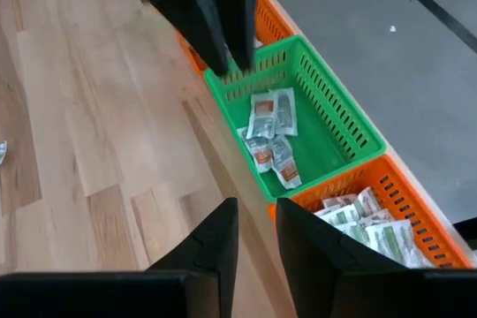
Looking down the gripper's axis, how far ahead of the tips is the orange basket @ (378,175) in cm? Moving straight along its axis, the tool tip reaches the level of the orange basket @ (378,175) after 13.3 centimeters.
Looking down the gripper's axis, how far ahead of the tips is the green basket @ (338,141) in cm? Counting only the direction the gripper points, the green basket @ (338,141) is ahead of the jaw tips by 18.5 centimeters.
Find the left/right offset of the orange basket @ (378,175) relative to the tips of the gripper. Report lengths in cm. Measured sideways from the fingers, the position of the orange basket @ (378,175) is 11.6 centimeters right.
Tell me whether the green basket @ (338,141) is left or right of the end effector. Relative to my fingers, the green basket @ (338,141) is on my right.
